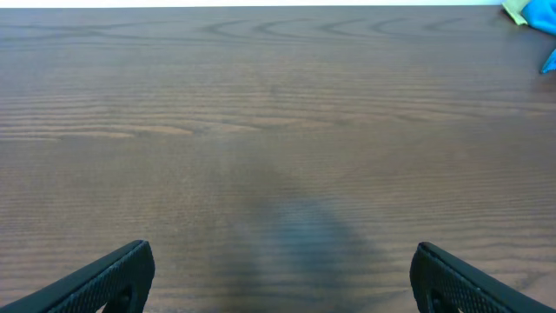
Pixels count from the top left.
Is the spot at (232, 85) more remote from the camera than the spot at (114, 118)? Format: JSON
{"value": true}
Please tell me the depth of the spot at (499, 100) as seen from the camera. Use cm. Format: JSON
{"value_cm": 37.5}
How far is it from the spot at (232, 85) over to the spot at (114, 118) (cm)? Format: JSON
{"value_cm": 14.6}
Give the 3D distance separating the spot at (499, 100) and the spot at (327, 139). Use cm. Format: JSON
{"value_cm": 25.7}
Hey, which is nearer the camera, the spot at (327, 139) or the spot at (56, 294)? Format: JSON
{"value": "spot at (56, 294)"}
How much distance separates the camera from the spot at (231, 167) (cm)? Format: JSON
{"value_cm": 28.0}
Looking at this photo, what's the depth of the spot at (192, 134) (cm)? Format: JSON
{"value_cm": 30.9}
